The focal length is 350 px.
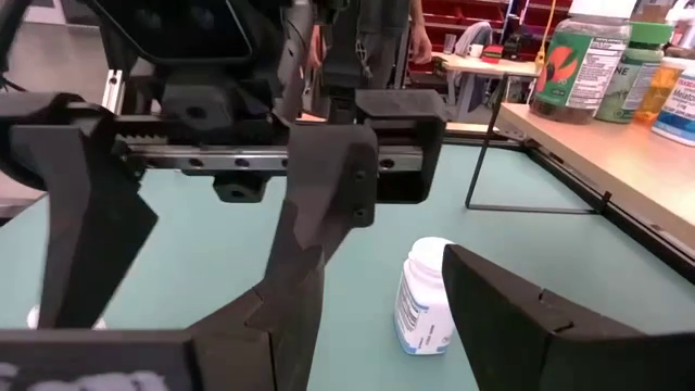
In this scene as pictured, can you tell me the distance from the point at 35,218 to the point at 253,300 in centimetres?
42.8

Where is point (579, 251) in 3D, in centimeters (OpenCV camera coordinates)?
(27.4, 6.5, 41.5)

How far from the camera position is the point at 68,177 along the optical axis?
12.8 cm

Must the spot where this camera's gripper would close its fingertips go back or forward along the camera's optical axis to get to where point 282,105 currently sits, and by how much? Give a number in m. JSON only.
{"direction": "forward", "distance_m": 0.048}

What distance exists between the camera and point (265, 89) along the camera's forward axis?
0.473 feet

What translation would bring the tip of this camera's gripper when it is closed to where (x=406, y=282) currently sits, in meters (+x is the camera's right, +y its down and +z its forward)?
(0.032, 0.045, 0.151)

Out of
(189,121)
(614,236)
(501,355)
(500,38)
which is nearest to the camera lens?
(501,355)

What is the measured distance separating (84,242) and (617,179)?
306 millimetres

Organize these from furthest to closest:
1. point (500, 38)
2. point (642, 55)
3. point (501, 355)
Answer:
point (500, 38)
point (642, 55)
point (501, 355)

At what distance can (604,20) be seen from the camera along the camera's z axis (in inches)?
12.33

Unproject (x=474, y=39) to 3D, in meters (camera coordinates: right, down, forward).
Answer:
(1.064, -1.347, 2.977)

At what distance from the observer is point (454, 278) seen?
95mm

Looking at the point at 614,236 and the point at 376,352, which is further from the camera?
the point at 614,236

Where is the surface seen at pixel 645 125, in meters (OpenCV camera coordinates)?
(0.319, -0.077, 0.374)

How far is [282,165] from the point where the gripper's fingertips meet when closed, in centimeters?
6.3

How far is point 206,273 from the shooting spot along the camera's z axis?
0.33m

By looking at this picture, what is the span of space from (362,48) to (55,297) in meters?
0.55

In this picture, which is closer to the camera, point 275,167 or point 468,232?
point 275,167

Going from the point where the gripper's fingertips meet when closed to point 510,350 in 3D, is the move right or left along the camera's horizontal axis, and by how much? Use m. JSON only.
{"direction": "right", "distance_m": 0.021}

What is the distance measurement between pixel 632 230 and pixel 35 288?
2.136 feet

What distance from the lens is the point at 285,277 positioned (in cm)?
8.0

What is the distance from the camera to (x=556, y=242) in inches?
16.79

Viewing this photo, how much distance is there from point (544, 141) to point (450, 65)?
88.15 inches

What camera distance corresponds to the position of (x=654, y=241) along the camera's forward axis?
0.42 meters

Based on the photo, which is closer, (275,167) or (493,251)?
(275,167)

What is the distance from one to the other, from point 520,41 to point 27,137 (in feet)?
11.54

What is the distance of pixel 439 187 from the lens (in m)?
0.52
